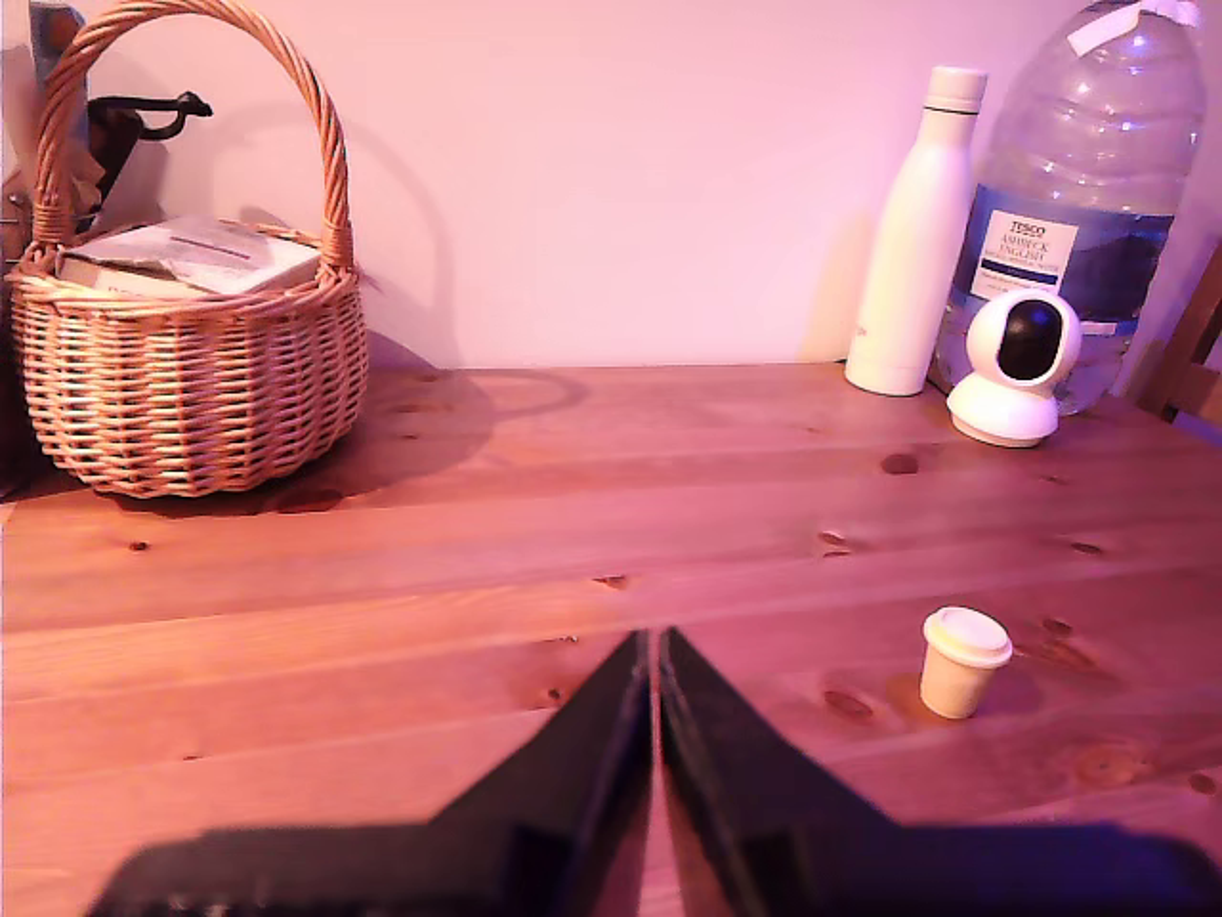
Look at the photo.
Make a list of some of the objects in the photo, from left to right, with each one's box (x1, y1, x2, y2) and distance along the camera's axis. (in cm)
wicker basket: [11, 0, 369, 497]; 44.0 cm
white cardboard box: [59, 216, 319, 296]; 50.1 cm
white bottle: [846, 67, 987, 395]; 66.3 cm
small white paper cup: [920, 606, 1012, 718]; 37.0 cm
large clear plastic bottle: [936, 0, 1207, 413]; 63.2 cm
white security camera: [947, 288, 1081, 447]; 62.6 cm

